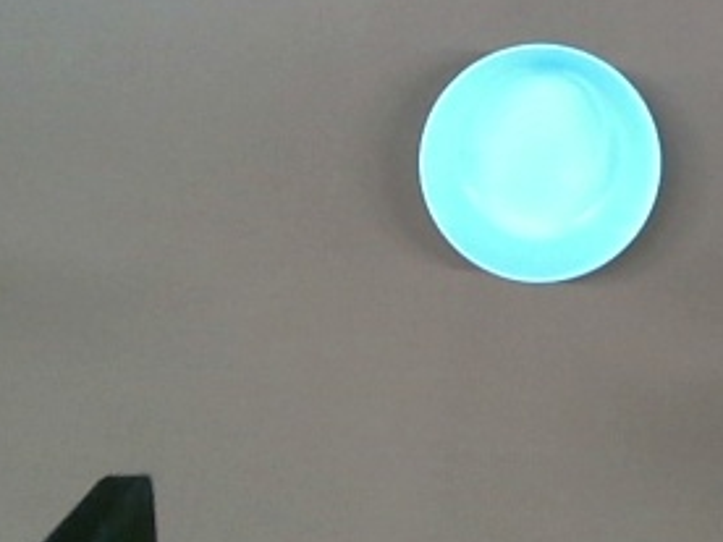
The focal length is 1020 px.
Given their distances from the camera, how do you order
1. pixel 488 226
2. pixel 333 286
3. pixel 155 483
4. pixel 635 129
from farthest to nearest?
pixel 155 483
pixel 333 286
pixel 488 226
pixel 635 129

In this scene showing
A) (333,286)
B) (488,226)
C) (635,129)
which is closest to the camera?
(635,129)

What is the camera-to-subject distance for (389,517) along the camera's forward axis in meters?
0.598

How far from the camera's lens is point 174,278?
1.928 feet

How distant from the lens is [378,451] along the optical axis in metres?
0.590

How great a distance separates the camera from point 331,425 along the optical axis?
591 millimetres

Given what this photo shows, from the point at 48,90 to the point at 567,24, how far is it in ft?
0.930

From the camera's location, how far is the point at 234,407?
599 millimetres

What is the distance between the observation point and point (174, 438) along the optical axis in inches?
24.01

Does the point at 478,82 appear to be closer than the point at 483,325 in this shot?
Yes

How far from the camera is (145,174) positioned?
577mm

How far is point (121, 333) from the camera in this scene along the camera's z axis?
601 mm

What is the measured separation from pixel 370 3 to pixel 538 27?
9.0 centimetres

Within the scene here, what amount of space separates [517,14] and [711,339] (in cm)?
20.6

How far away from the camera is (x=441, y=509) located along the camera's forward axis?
59.1cm

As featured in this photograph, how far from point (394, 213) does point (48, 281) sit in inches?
7.78

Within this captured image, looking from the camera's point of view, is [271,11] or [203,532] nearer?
[271,11]

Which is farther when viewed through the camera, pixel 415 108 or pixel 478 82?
pixel 415 108

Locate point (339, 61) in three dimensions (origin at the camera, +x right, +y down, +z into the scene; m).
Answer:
(-0.012, -0.112, 0.542)

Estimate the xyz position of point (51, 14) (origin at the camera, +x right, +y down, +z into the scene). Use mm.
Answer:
(-166, -139, 565)

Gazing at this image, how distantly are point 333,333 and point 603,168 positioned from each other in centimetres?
17.4

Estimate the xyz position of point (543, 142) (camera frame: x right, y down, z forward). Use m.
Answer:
(0.097, -0.068, 0.531)

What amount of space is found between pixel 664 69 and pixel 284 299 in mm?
242
